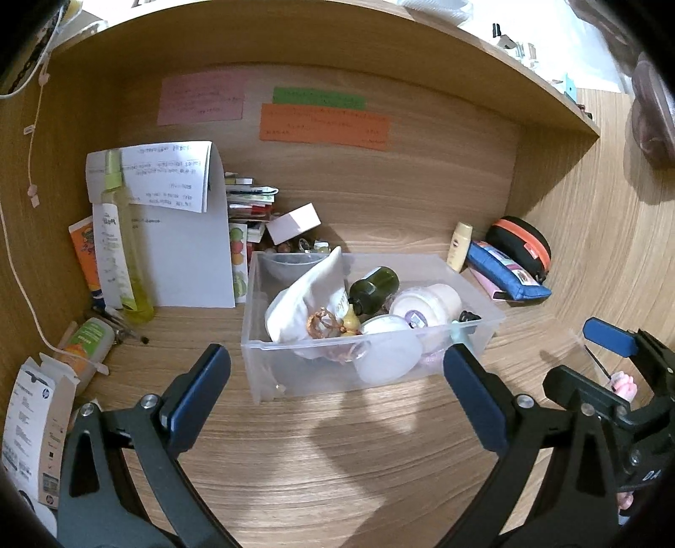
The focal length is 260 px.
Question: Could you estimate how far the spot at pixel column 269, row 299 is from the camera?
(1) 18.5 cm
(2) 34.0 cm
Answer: (2)

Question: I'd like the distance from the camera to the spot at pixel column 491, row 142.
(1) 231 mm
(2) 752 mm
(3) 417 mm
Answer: (3)

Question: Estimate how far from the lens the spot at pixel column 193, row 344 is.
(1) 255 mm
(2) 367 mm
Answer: (1)

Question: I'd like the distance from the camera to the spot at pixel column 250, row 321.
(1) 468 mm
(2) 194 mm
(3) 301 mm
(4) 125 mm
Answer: (2)

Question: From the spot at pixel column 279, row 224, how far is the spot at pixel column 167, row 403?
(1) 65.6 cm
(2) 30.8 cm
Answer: (2)

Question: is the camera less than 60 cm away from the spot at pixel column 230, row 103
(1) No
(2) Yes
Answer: (2)

